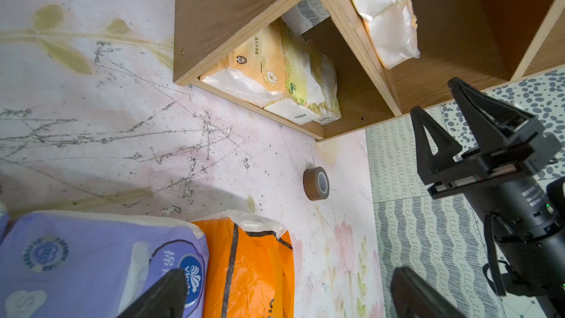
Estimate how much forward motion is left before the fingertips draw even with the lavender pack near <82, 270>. around 1.2 cm
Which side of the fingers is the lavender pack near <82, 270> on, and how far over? left 10.4 cm
